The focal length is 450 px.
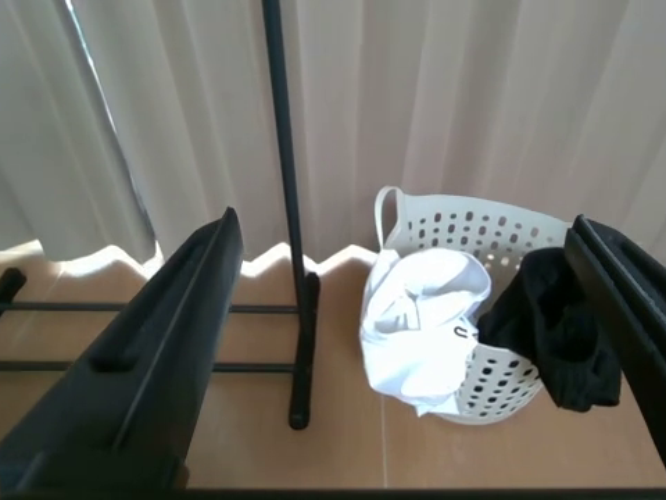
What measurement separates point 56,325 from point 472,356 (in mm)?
983

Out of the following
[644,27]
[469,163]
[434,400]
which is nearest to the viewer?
[434,400]

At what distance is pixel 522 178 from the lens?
1049 millimetres

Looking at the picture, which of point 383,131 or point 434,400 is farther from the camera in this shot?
point 383,131

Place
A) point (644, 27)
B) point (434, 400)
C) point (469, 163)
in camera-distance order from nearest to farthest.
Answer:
point (434, 400) → point (644, 27) → point (469, 163)

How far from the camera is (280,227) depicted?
1.239 m

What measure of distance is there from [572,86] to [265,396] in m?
0.909

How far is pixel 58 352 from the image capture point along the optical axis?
107.5 cm

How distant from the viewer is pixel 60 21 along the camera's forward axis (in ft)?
2.751

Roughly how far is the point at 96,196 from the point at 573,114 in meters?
1.127

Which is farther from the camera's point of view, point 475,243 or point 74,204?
point 74,204

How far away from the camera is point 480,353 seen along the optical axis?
0.669 meters

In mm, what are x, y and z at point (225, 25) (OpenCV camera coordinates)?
(-197, -416, 852)

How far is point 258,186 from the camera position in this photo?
1116 mm

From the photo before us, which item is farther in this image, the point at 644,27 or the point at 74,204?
the point at 74,204

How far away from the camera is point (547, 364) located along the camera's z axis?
0.563 m

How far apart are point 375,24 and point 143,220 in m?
0.728

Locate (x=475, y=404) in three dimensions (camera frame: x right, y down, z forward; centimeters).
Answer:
(26.4, 28.6, 81.1)

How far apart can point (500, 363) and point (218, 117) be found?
72.5 cm

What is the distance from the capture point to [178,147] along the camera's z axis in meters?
1.043

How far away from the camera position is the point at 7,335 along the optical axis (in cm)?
111.2

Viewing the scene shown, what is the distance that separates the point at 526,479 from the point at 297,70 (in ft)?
2.930

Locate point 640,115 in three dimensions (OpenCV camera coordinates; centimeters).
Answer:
(66.6, -29.1, 91.2)
